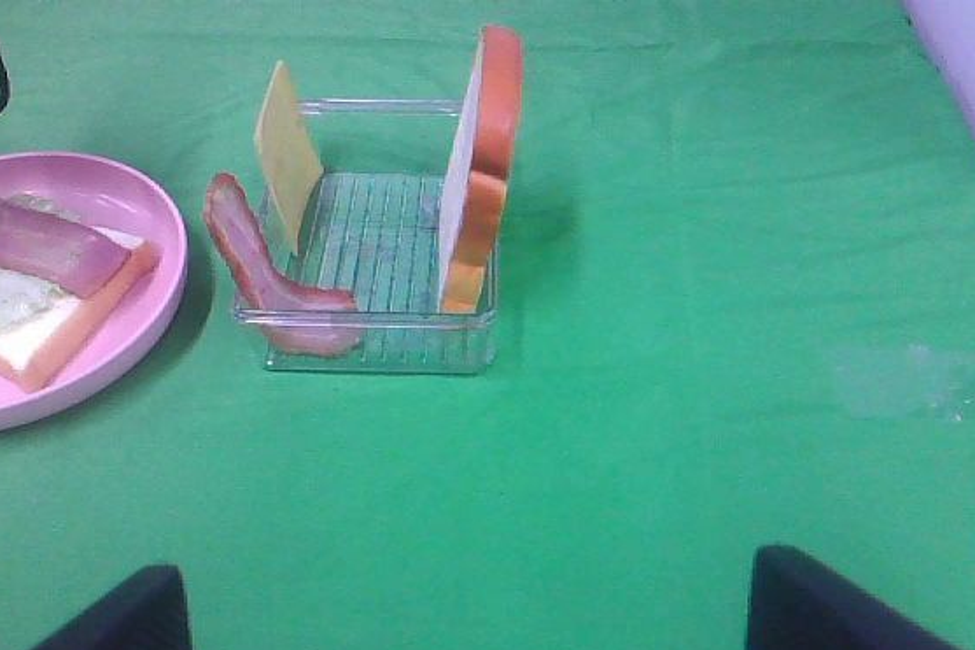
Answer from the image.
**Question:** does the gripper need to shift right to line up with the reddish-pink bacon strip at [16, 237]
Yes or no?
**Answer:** No.

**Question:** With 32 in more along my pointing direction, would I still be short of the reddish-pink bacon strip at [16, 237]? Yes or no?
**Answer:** No.

